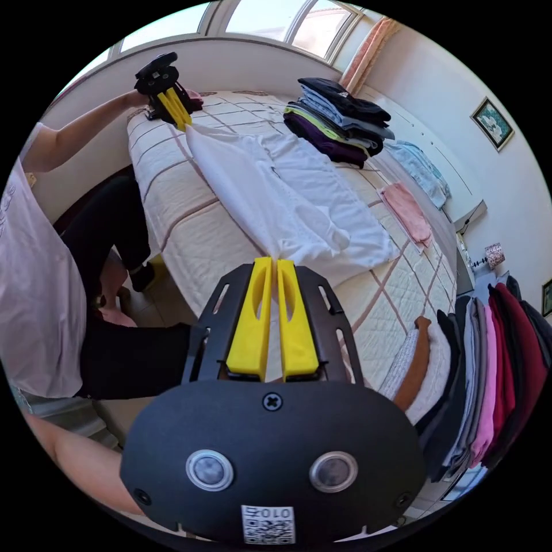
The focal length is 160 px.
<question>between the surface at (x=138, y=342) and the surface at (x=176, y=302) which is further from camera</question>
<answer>surface at (x=176, y=302)</answer>
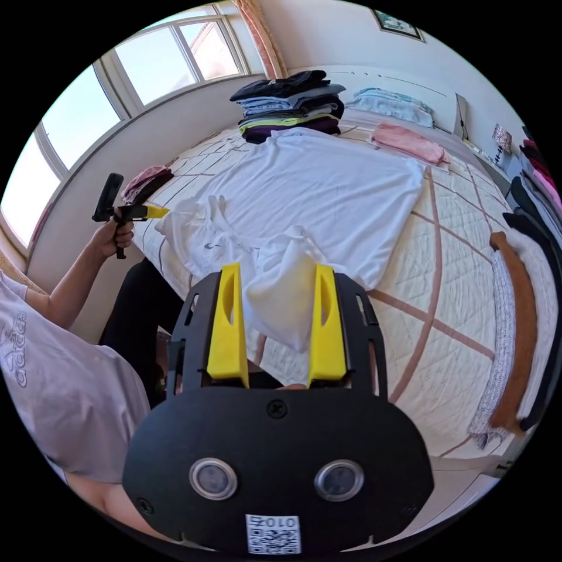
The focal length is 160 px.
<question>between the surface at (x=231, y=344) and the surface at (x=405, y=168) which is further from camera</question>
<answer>surface at (x=405, y=168)</answer>
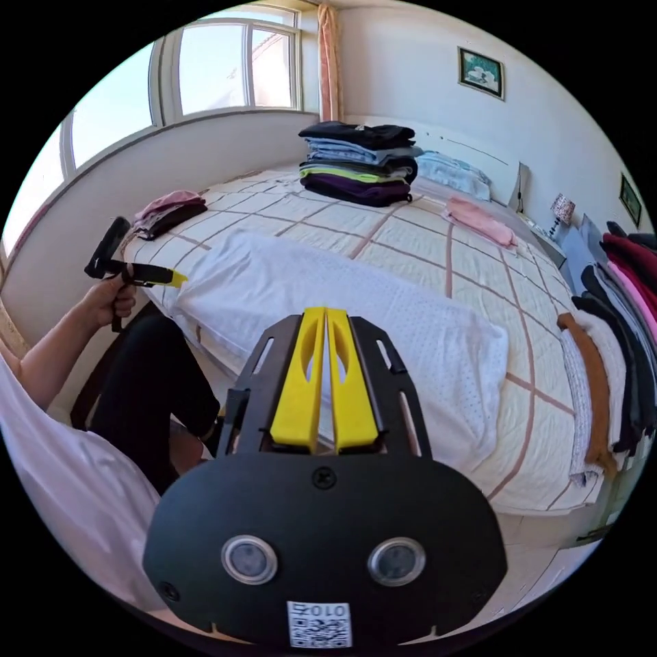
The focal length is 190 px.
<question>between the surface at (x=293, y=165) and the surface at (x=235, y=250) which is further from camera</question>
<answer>surface at (x=293, y=165)</answer>
